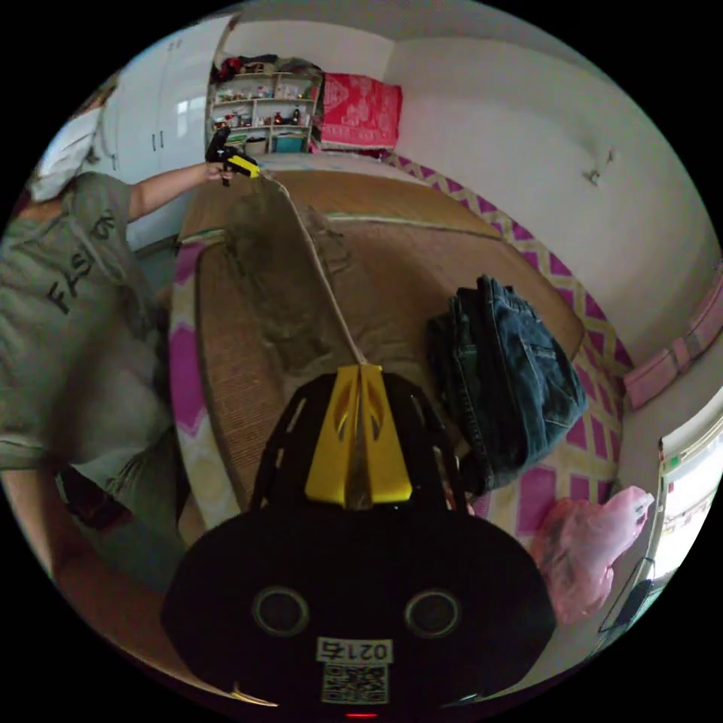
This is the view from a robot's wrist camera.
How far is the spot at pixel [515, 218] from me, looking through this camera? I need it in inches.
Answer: 44.6 inches
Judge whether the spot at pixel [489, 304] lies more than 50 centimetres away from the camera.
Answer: Nope
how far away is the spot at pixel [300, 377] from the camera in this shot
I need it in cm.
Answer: 37.6 centimetres
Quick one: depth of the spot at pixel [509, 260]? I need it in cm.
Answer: 100.7 centimetres
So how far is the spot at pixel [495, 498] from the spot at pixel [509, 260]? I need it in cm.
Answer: 126.7 centimetres
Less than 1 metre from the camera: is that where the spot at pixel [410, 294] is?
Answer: Yep
